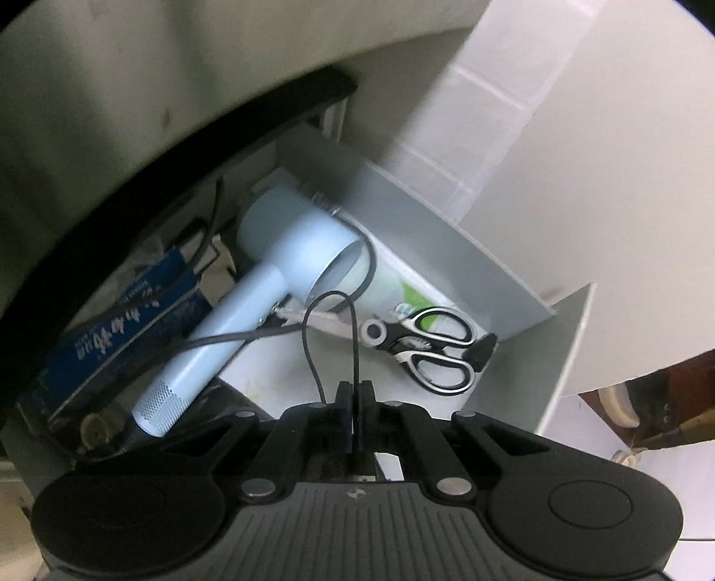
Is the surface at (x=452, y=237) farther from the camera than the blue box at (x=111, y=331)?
yep
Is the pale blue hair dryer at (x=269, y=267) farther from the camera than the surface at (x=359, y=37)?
yep
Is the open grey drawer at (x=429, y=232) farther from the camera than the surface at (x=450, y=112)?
yep
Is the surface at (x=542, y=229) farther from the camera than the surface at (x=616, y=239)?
yep
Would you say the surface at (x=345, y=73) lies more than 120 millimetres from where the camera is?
yep
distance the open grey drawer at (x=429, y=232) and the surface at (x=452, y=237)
23 millimetres
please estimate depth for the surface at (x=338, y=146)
275 millimetres
